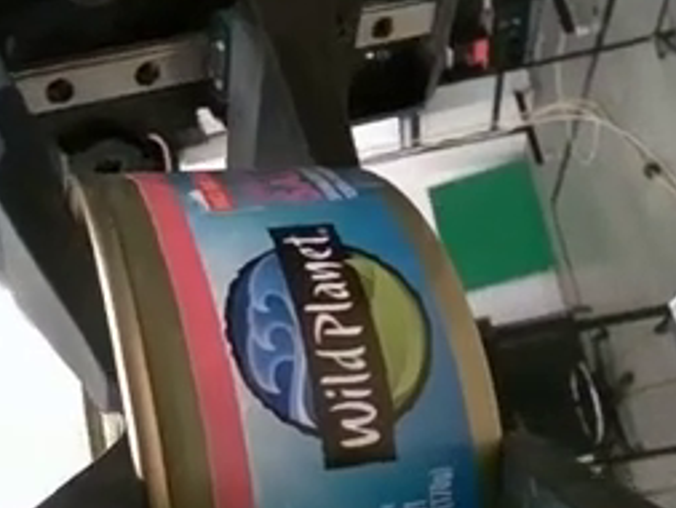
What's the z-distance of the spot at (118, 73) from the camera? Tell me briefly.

Maybe 0.169 m.

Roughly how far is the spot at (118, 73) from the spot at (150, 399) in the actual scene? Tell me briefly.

~0.097 m

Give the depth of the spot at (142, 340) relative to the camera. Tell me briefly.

About 0.092 m from the camera.

